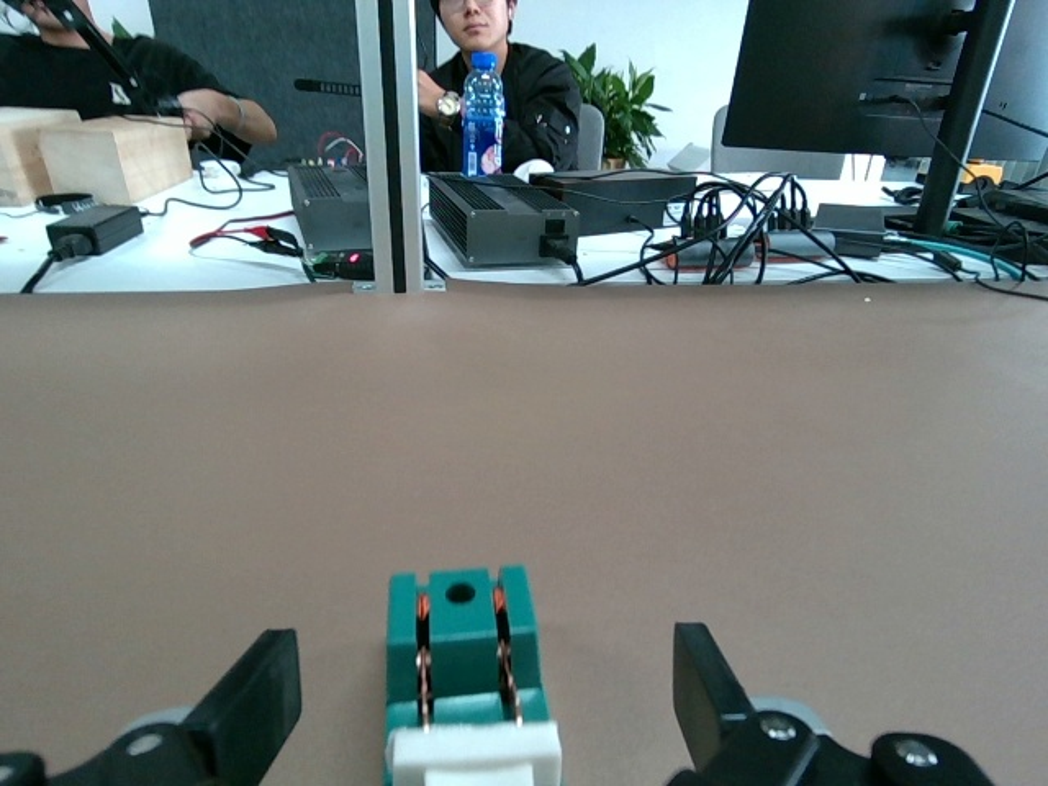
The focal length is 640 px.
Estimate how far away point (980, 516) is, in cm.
29.6
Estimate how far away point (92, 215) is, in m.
0.66
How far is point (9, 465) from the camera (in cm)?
30.1
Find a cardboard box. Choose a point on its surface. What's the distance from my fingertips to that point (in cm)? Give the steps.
Where the fingertips would meet: at (489, 639), depth ≈ 16.4 cm
Cardboard box: at (121, 159), depth ≈ 82.9 cm
Ahead = object depth − fingertip depth = 82.9 − 16.4 = 66.5 cm
Right of the fingertips ≈ -52.6 cm
Down from the fingertips ≈ -37.9 cm
Distance = √(ahead² + right² + down²) = √(66.5² + (-52.6)² + (-37.9)²) = 92.9 cm
